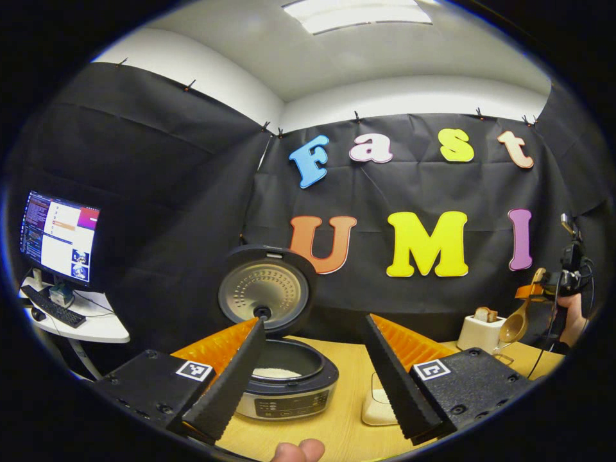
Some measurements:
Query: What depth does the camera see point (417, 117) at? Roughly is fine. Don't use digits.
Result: Eighty-three centimetres
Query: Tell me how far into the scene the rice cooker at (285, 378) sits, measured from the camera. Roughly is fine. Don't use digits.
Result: Twenty-three centimetres
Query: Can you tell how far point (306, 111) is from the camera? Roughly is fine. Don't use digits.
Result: One hundred sixty-eight centimetres
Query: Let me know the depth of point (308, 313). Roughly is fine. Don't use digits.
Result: Forty-four centimetres
